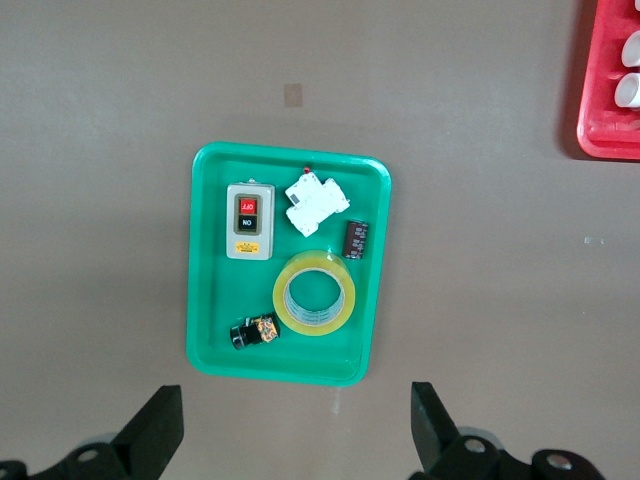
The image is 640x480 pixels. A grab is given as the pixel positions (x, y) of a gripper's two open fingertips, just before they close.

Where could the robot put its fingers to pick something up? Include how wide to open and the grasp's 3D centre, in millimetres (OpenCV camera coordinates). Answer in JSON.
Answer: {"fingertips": [[268, 286], [297, 288]], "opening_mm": 41, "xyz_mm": [-56, 61, 547]}

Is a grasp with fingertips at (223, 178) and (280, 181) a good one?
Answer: No

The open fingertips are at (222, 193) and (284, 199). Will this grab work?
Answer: Yes

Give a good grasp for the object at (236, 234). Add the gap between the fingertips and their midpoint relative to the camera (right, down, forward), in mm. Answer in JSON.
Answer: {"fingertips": [[224, 218], [282, 221]], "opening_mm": 79, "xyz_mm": [-94, -33, 525]}

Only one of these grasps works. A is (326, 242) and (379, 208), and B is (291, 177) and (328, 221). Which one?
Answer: B

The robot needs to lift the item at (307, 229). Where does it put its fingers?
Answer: [[291, 173], [332, 223]]

